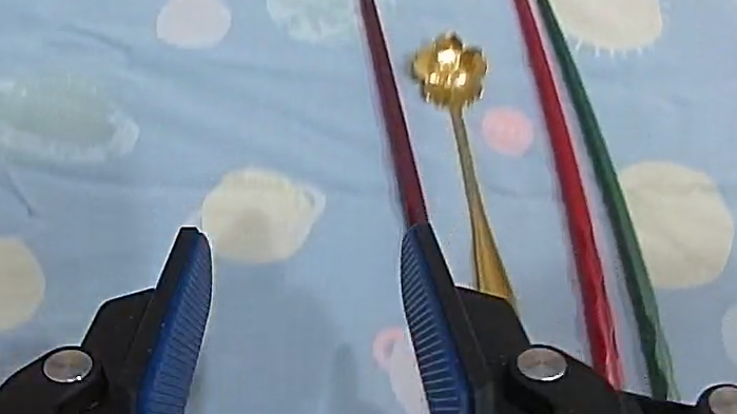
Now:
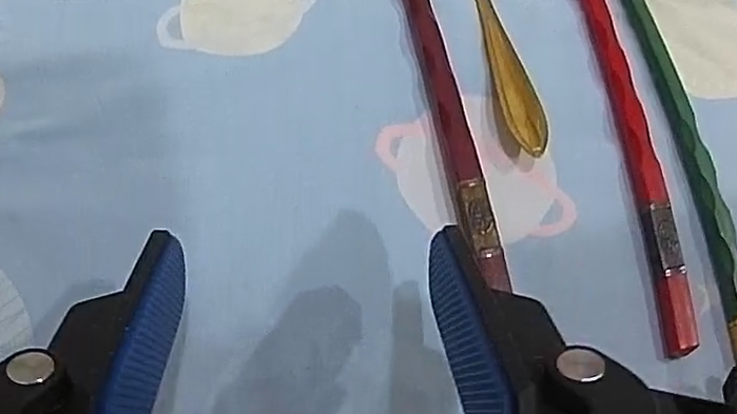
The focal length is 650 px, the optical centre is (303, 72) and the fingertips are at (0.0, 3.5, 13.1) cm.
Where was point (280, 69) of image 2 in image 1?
[293, 276]
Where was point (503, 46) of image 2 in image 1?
[490, 253]
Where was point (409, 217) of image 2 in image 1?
[400, 411]
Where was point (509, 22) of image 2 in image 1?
[498, 227]
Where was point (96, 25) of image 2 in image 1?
[125, 224]
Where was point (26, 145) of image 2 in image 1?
[68, 335]
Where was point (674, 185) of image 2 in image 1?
[632, 376]
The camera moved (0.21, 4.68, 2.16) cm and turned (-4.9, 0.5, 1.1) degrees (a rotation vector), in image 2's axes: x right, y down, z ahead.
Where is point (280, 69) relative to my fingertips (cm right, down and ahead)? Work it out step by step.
Match in image 1: (293, 276)
Lens distortion: small
Corrected for the turn = (293, 276) rotated by (4.9, -0.5, -1.1) degrees = (291, 217)
Disparity in y = 217 − 69 = 148 px
Pixels from centre = 217 − 72 = 145 px
Depth = (focal length × move down − pixels from centre × move ahead) ÷ disparity = (650 × 4.68 − 145 × 2.16) ÷ 148 = (3042 − 313.2) ÷ 148 = 2728.8 ÷ 148 = 18.4 cm
Right of the camera = (x − centre x) × depth ÷ focal length = (280 − 303) × 18.4 ÷ 650 = -0.7 cm
Down from the camera = (y − centre y) × depth ÷ focal length = (69 − 72) × 18.4 ÷ 650 = -0.1 cm
From the fingertips = (right, down, depth) − fingertips = (-0.7, -0.1, 18.4) − (0.0, 3.5, 13.1) = (-0.7, -3.6, 5.3) cm
Between the fingers? no
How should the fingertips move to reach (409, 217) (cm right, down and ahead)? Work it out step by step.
Match in image 1: (400, 411)
Lens distortion: too large to triangulate
Estimated depth ≈ 15.3 cm
Right of the camera = (x − centre x) × depth ÷ focal length = (409 − 303) × 15.3 ÷ 650 = 2.5 cm
Down from the camera = (y − centre y) × depth ÷ focal length = (217 − 72) × 15.3 ÷ 650 = 3.4 cm
From the fingertips = (right, down, depth) − fingertips = (2.5, 3.4, 15.3) − (0.0, 3.5, 13.1) = (2.5, -0.1, 2.2) cm
Between the fingers? no
